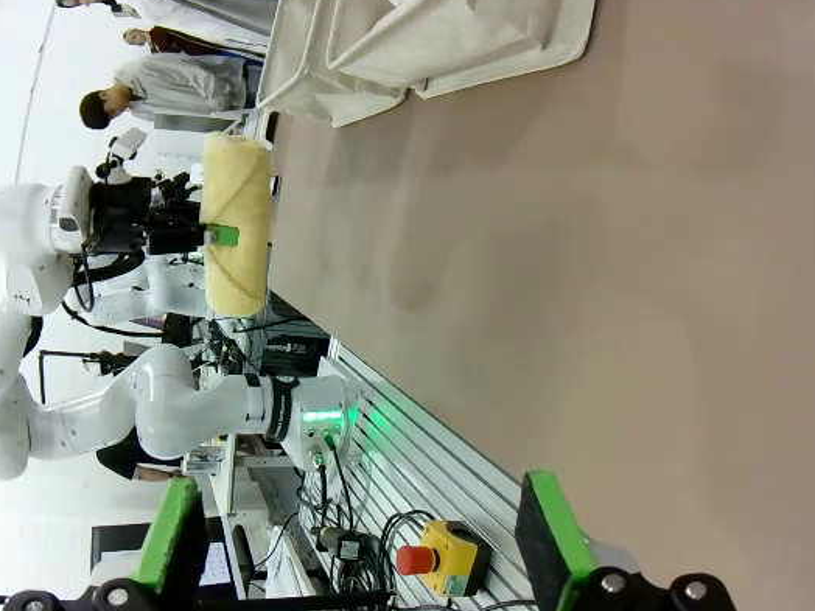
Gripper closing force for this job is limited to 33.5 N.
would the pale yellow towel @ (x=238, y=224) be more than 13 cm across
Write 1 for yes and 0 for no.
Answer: 0
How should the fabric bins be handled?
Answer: Grip them gently by the rim so the soft sides don't get crushed.
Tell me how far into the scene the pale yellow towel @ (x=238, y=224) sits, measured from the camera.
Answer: About 62.4 cm
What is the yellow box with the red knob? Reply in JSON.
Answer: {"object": "emergency stop button"}
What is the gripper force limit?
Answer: The gripper closing force is limited to 33.5 N.
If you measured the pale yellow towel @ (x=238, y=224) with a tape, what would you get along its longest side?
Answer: About 21.2 cm
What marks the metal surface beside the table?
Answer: It has long parallel grooves running along it.
